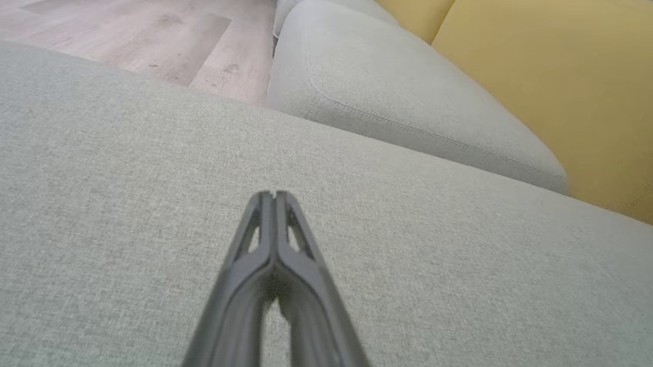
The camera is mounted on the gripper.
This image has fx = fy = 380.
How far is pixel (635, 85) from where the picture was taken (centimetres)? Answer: The camera is 75.9 centimetres from pixel (635, 85).
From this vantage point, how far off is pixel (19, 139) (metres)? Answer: Roughly 0.212 metres from the viewpoint.
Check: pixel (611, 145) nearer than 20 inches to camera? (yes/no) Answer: No
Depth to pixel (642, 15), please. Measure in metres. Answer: Maybe 0.820 metres.
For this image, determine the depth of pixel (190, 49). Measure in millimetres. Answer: Roughly 1519 millimetres.
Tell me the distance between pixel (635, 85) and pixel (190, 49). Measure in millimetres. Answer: About 1429 millimetres, straight-line.
